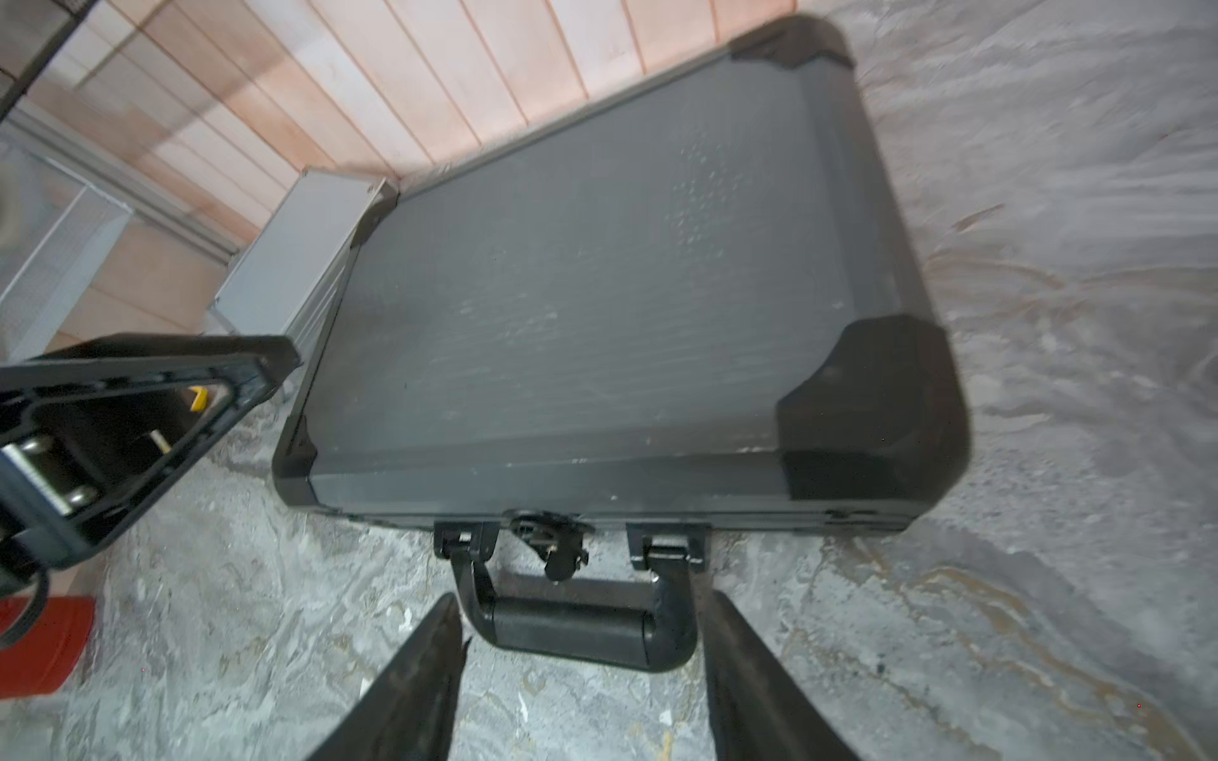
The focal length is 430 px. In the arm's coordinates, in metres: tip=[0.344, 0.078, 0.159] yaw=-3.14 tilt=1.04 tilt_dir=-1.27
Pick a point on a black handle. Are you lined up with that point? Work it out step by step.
Black handle: at (649, 640)
Where the gripper would land if it went straight down: (720, 623)
Offset right in the image ≈ -0.030 m
Offset up in the image ≈ -0.007 m
Image right, in the arm's axes = (cos(yaw), sin(yaw)) = (cos(-3.14), sin(-3.14)) = (-1.000, -0.002)
Image up, in the arm's axes = (-sin(yaw), cos(yaw)) = (0.002, -1.000)
Move = offset right * image right + offset up * image up = -0.030 * (-1.000, -0.002) + (-0.007) * (0.002, -1.000) = (0.030, 0.007) m
Goal = tip + move = (0.344, 0.078) + (0.030, 0.007) = (0.374, 0.085) m
Distance to move = sqrt(0.030^2 + 0.007^2) = 0.031 m
Lined up (within 0.02 m)? 0.031 >= 0.02, so no
